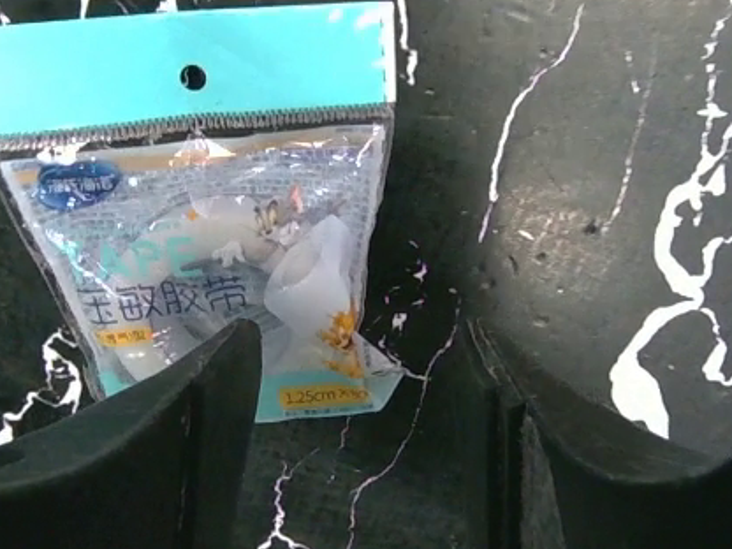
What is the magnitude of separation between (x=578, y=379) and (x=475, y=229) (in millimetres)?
48

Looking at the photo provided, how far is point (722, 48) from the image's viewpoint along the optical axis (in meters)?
0.14

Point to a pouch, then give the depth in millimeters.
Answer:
(208,213), 141 millimeters

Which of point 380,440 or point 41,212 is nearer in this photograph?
point 41,212

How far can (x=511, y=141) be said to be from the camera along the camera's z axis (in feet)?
0.49

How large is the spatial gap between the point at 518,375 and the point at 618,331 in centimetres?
7.1

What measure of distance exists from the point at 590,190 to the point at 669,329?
0.04 metres

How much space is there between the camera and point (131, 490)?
0.07m

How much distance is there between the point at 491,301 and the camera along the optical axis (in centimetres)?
16.4

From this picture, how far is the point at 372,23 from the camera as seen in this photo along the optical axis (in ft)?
0.43

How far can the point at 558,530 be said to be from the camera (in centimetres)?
6.6

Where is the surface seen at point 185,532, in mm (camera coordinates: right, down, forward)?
(-24, 34, 93)

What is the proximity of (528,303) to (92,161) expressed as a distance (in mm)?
100

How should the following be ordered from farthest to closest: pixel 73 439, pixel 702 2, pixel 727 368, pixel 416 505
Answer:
pixel 416 505 → pixel 727 368 → pixel 702 2 → pixel 73 439

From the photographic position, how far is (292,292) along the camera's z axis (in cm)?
14.6

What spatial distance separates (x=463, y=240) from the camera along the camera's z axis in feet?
0.52

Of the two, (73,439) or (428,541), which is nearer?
(73,439)

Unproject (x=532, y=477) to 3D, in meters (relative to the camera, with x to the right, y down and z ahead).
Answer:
(0.019, 0.023, 0.077)
